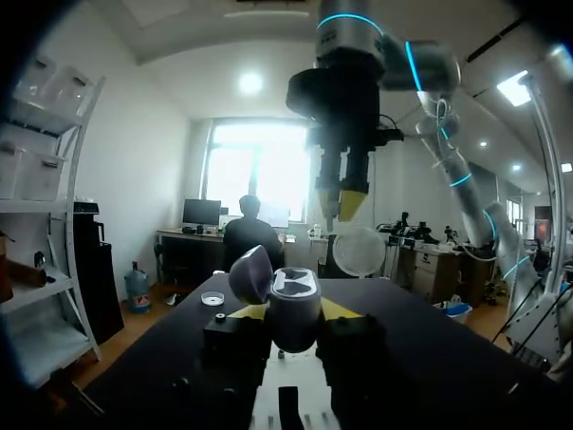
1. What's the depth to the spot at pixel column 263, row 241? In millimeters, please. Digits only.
1747
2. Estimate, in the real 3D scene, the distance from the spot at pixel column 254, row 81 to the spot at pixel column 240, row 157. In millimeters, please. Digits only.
1275
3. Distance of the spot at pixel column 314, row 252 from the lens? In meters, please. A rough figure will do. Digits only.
2.67
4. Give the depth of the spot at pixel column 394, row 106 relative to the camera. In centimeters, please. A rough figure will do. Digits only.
214
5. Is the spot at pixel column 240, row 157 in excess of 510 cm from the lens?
No
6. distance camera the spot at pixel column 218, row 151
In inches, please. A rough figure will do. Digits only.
119
